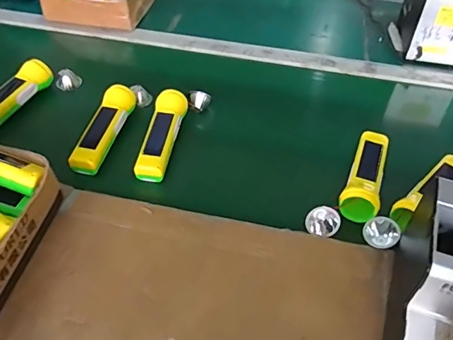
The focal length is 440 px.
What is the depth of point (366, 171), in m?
0.62
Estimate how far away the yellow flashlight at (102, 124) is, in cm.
68.5
